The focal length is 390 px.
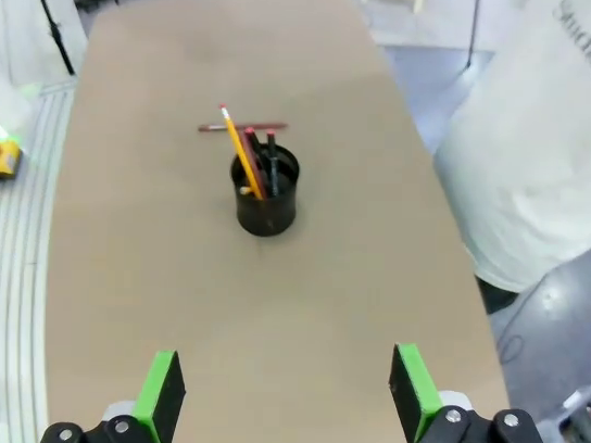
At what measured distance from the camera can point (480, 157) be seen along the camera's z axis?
56.6cm

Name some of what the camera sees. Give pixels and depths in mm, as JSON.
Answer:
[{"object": "yellow pencil", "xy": [239, 150], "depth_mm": 447}, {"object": "red-ended black pen", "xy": [273, 163], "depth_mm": 482}]

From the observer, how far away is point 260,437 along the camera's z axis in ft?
1.34

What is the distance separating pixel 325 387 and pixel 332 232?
20.7 centimetres

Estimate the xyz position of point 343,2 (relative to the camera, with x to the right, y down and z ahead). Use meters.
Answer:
(0.115, -0.510, 0.821)

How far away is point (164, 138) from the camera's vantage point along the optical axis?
1.984 ft

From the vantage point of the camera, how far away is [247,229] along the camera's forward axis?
1.741ft

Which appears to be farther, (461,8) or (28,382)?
(461,8)

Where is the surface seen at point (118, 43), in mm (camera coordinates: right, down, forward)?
(-368, -382, 723)

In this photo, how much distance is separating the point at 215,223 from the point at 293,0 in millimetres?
592

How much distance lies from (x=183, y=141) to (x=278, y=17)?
38.4 centimetres

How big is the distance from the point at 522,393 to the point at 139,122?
1591 millimetres

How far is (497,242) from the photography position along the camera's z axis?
0.58m

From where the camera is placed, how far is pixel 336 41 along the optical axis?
74.3cm

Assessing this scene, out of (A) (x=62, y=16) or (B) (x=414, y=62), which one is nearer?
(A) (x=62, y=16)

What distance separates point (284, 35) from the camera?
0.74 m

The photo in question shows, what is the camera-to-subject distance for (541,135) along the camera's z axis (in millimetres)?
450

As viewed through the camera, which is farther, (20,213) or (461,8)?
(461,8)
